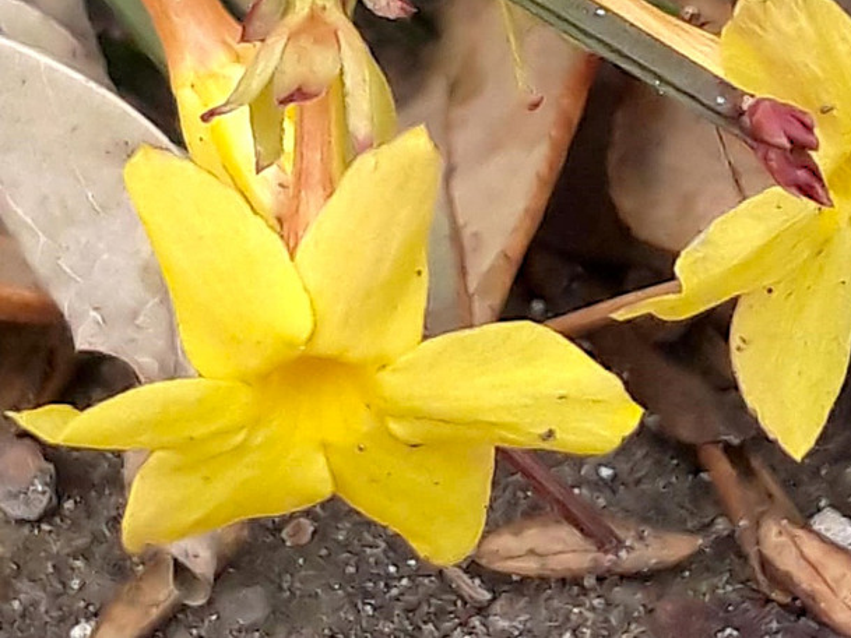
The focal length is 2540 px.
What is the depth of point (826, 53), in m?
0.097
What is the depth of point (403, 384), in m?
0.095
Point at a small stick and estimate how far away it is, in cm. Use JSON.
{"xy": [605, 310], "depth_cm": 12.3}
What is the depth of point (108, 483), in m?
0.127
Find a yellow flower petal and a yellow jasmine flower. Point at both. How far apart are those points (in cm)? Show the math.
Yellow flower petal: at (507, 391), depth ≈ 9.4 cm
Yellow jasmine flower: at (330, 369), depth ≈ 9.9 cm
Difference in the image plane ≈ 0.7 cm
Depth difference = 9.9 − 9.4 = 0.5 cm
Straight-line distance = √(difference in the image plane² + depth difference²) = √(0.7² + 0.5²) = 0.9 cm
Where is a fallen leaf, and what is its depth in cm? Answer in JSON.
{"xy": [492, 148], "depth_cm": 12.8}
